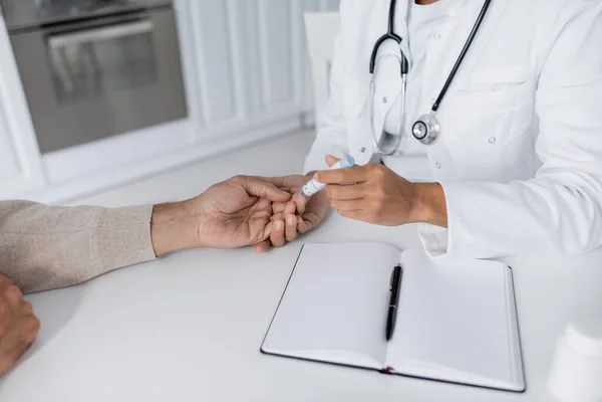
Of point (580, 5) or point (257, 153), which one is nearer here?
point (580, 5)

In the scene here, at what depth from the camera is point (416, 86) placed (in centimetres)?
122

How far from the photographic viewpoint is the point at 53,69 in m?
1.88

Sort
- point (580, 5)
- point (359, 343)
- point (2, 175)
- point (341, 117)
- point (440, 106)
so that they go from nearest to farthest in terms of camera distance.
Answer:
point (359, 343), point (580, 5), point (440, 106), point (341, 117), point (2, 175)

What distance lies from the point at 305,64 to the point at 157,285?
5.51 feet

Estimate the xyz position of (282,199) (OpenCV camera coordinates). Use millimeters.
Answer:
(-36, -3, 1040)

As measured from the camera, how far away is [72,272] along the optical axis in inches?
35.2

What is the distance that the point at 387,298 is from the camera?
795mm

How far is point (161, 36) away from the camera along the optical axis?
2.04m

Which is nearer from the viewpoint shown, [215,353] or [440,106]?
[215,353]

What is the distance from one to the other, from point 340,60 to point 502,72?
1.51 feet

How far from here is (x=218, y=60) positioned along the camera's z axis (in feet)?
7.07

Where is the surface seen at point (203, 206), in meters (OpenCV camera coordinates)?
(-0.18, 0.01, 1.00)

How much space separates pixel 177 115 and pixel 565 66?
62.7 inches

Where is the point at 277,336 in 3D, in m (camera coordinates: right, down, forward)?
(-0.03, 0.19, 0.74)

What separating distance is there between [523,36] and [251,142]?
60.6 inches

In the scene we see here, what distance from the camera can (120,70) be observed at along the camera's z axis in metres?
2.07

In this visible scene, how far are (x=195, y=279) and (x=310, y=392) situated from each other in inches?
12.3

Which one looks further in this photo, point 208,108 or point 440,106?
point 208,108

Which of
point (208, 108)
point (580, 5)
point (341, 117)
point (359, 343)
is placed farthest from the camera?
point (208, 108)

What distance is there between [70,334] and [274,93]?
1712 mm

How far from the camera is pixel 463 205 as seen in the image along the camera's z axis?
87 cm

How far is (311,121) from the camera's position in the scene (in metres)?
2.47
